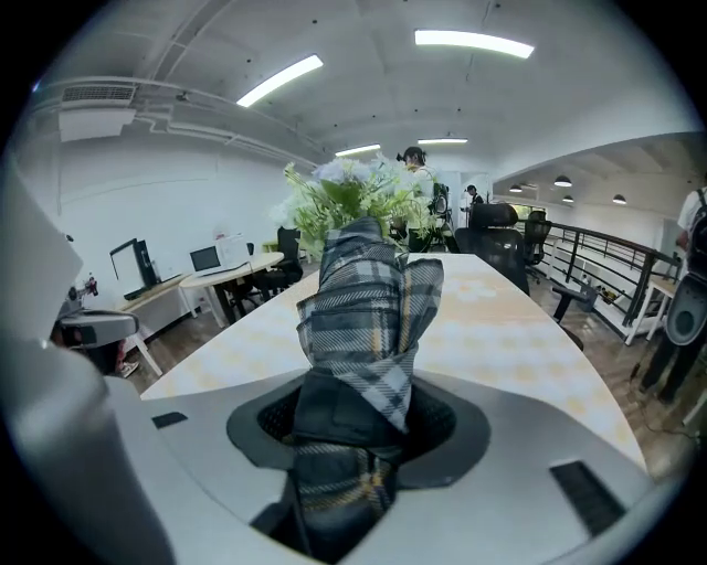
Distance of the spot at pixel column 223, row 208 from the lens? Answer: Close to 272 cm.
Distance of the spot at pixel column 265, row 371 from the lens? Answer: Close to 28 cm.
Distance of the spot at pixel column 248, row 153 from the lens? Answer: Close to 297 cm.
